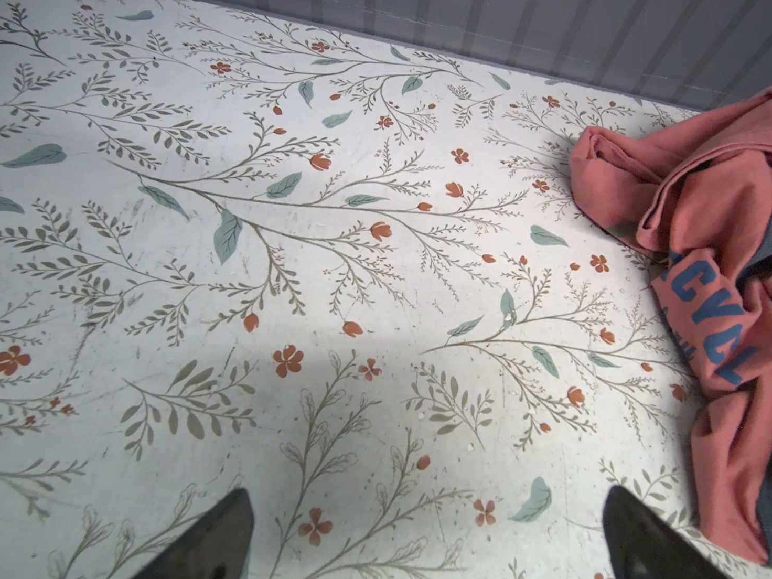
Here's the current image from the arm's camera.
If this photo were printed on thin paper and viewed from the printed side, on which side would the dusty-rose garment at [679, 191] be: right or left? Right
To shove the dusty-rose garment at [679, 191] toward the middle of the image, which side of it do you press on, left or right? Right
